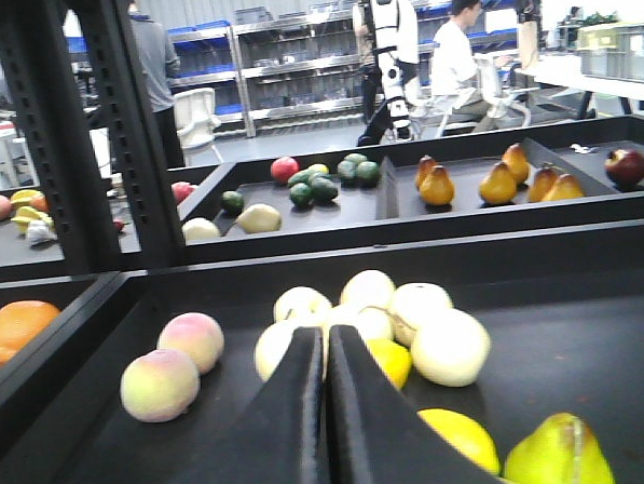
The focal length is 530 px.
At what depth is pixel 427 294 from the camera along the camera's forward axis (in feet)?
2.133

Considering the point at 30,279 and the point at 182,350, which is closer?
the point at 182,350

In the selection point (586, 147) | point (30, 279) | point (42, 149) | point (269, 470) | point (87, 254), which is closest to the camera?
point (269, 470)

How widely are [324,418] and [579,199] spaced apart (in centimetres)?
87.3

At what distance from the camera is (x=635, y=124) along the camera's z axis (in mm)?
1432

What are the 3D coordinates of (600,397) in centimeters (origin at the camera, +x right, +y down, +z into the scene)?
(27.7, 15.4, 53.8)

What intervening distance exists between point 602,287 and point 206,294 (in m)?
0.577

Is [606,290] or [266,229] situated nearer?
[606,290]

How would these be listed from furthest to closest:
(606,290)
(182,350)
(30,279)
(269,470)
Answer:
(30,279), (606,290), (182,350), (269,470)

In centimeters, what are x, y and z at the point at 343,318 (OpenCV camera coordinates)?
(2.5, 9.0, 62.9)

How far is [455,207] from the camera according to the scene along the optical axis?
1.149 meters

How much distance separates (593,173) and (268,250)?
81.6 cm

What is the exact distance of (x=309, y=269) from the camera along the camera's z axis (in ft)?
2.668

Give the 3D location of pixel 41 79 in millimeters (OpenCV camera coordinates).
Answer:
(-418, -242, 797)

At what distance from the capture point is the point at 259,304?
83.7 cm

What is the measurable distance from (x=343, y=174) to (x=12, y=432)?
104.0 centimetres

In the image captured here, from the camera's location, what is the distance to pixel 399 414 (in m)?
0.082

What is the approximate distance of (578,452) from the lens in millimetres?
378

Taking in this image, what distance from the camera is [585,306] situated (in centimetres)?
70.6

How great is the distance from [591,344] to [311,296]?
337 mm

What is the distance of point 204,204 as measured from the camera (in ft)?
4.140

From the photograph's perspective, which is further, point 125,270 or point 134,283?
point 125,270

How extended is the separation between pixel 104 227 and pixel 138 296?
0.151m
